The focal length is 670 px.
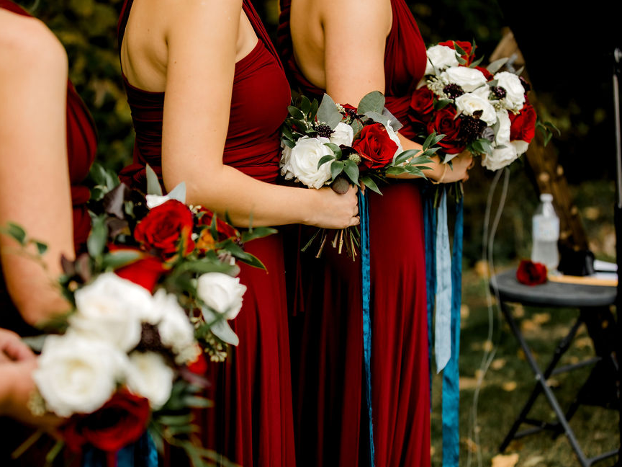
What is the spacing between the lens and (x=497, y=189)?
8.24m

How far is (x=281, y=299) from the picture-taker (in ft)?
6.90

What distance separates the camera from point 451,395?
272cm

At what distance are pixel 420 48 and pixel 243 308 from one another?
1.21 meters

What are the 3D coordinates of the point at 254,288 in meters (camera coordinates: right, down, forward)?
(-0.17, 0.16, 1.96)

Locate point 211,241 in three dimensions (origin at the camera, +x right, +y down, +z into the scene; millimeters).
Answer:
(-212, 18, 1411)

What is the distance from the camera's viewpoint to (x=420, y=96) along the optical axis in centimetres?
250

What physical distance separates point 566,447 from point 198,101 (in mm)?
2921

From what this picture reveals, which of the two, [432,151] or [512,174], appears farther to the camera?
[512,174]

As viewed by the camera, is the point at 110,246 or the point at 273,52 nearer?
the point at 110,246

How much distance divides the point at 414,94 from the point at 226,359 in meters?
1.27

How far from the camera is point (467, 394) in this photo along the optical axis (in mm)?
4360

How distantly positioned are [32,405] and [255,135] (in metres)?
1.11

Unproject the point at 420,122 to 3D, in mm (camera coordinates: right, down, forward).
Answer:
(408, -416, 2496)

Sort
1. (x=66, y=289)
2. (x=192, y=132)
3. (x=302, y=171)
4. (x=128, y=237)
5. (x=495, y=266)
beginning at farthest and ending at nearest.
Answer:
1. (x=495, y=266)
2. (x=302, y=171)
3. (x=192, y=132)
4. (x=128, y=237)
5. (x=66, y=289)

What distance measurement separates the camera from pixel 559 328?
5524mm

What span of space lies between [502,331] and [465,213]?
106 inches

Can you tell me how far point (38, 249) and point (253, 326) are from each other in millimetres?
898

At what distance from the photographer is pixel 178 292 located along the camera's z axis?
50.0 inches

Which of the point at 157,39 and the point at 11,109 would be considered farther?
the point at 157,39

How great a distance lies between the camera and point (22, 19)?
1205 mm

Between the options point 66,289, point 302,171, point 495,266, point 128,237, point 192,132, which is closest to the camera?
point 66,289

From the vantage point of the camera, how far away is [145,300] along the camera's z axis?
3.45 ft
